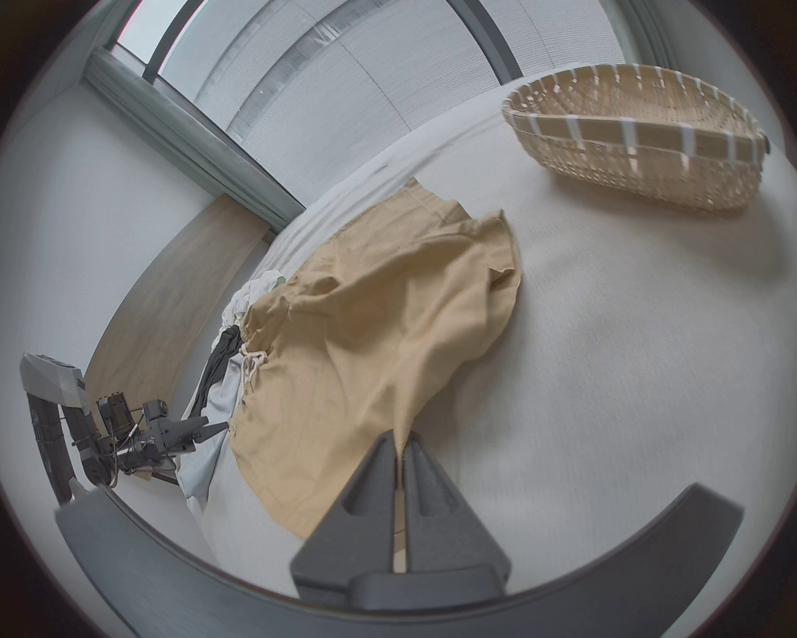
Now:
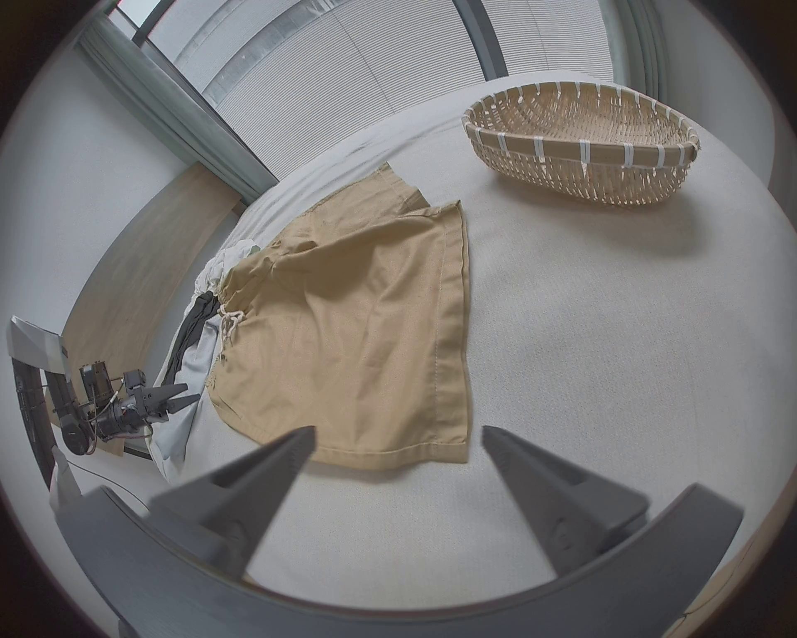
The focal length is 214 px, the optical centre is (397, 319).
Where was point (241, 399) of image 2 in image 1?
[260, 456]
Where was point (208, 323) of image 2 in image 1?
[232, 360]
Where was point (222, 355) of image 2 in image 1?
[243, 400]
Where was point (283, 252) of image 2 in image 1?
[299, 291]
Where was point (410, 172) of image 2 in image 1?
[442, 185]
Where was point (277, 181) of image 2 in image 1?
[304, 208]
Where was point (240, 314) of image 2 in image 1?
[262, 355]
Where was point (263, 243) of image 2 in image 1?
[288, 274]
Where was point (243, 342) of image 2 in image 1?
[264, 388]
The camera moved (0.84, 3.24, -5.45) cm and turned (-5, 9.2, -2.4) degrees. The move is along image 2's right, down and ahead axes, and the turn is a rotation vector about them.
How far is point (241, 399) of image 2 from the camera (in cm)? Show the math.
Same point in image 1: (260, 456)
Lens distortion: too large to triangulate
Depth: about 25.3 cm
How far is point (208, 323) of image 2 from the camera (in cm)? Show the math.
Same point in image 1: (232, 360)
Lens distortion: too large to triangulate
Depth: about 39.1 cm
